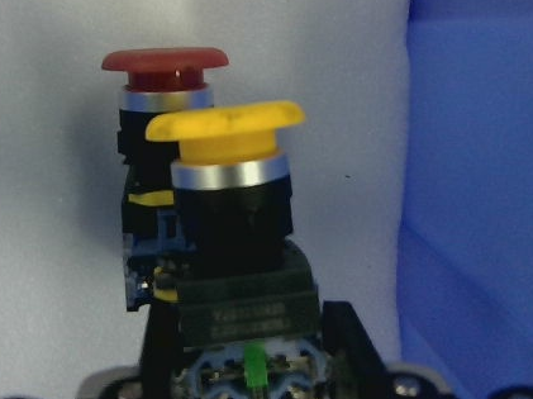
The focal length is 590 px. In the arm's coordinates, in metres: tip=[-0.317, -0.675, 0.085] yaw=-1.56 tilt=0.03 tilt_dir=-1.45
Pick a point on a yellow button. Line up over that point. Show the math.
Yellow button: pixel (217, 136)
Going straight down, the gripper lands at: (251, 340)
Error right in the image ≈ -0.009 m
Error up in the image ≈ 0.057 m
Image right, in the arm's axes = (cos(yaw), sin(yaw)) = (cos(-1.56), sin(-1.56)) = (0.011, -1.000)
Image up, in the arm's axes = (-sin(yaw), cos(yaw)) = (1.000, 0.011)
Move = error right * image right + error up * image up = -0.009 * (0.011, -1.000) + 0.057 * (1.000, 0.011) = (0.057, 0.010) m
Target = tip + move = (-0.317, -0.675) + (0.057, 0.010) = (-0.260, -0.665) m
Distance to move = sqrt(0.057^2 + 0.010^2) = 0.058 m
Lined up already (within 0.02 m)? 0.058 >= 0.02, so no
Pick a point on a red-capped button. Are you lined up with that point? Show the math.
Red-capped button: pixel (157, 70)
Going straight down, the gripper lands at: (251, 340)
Error right in the image ≈ -0.025 m
Error up in the image ≈ 0.074 m
Image right, in the arm's axes = (cos(yaw), sin(yaw)) = (cos(-1.56), sin(-1.56)) = (0.011, -1.000)
Image up, in the arm's axes = (-sin(yaw), cos(yaw)) = (1.000, 0.011)
Move = error right * image right + error up * image up = -0.025 * (0.011, -1.000) + 0.074 * (1.000, 0.011) = (0.074, 0.026) m
Target = tip + move = (-0.317, -0.675) + (0.074, 0.026) = (-0.243, -0.649) m
Distance to move = sqrt(0.074^2 + 0.026^2) = 0.078 m
Lined up (within 0.02 m)? 0.078 >= 0.02, so no
